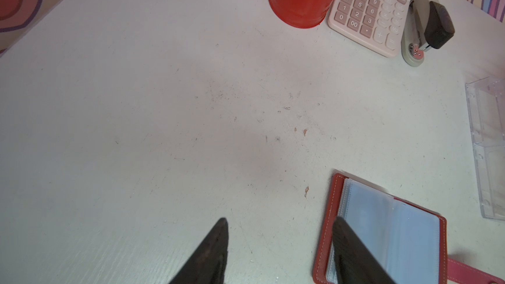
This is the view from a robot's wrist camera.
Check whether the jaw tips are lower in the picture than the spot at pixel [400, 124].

yes

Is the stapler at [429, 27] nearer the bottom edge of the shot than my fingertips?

no

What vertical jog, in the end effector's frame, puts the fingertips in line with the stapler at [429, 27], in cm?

up 7.1 centimeters

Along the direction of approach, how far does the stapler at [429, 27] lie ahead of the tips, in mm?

244 millimeters

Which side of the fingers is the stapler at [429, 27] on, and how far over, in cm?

right 21.5 centimeters

